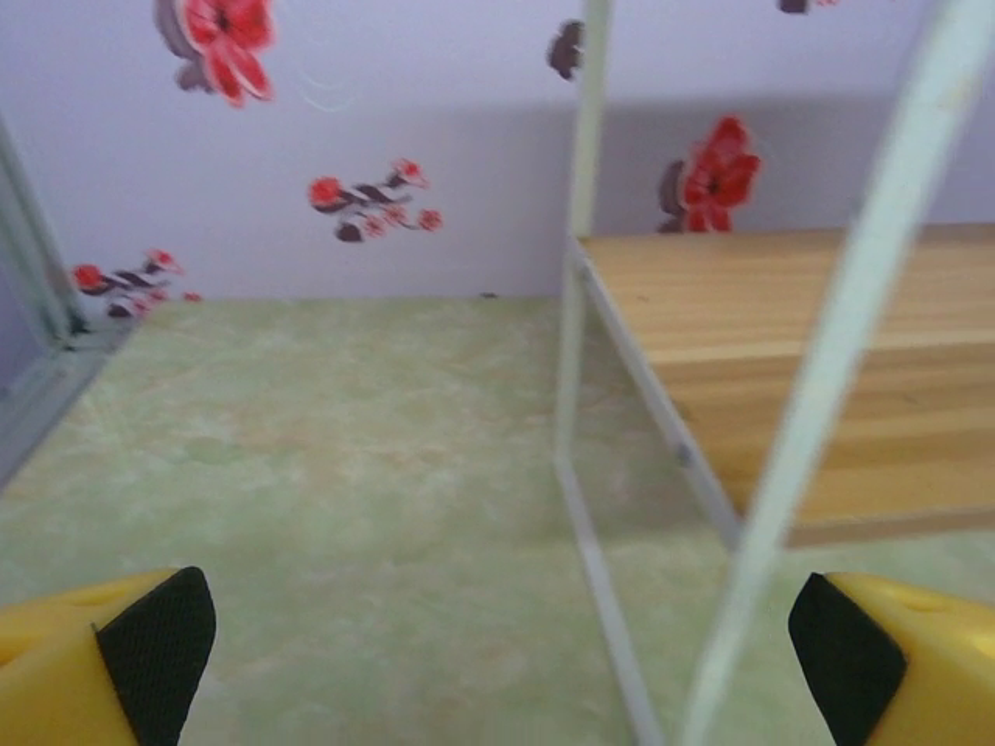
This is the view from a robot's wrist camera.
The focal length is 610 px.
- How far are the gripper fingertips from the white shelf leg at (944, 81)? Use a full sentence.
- The distance separating the white shelf leg at (944, 81) from the fingertips is 102 millimeters.
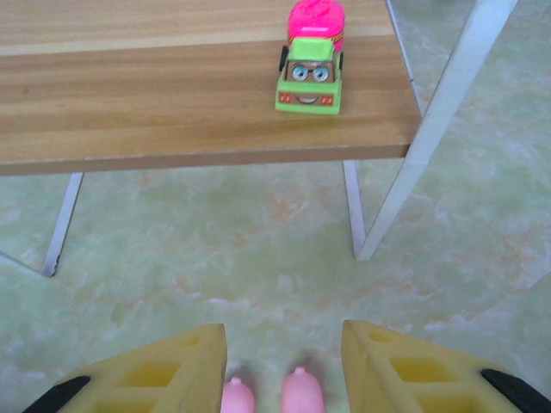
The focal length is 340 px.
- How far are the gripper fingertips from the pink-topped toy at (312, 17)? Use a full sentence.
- The distance separating the pink-topped toy at (312, 17) from the fingertips is 132 millimeters.
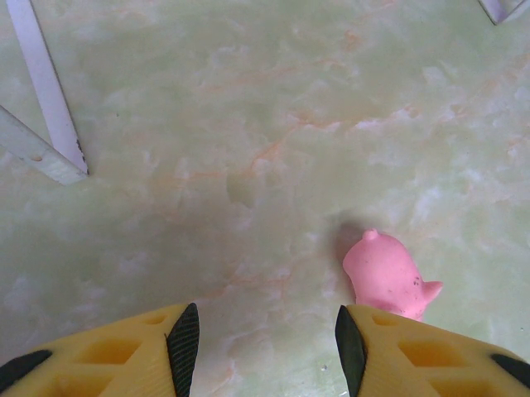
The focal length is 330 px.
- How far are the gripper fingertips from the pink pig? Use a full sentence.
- The distance separating the pink pig from the fingertips is 69 millimeters.
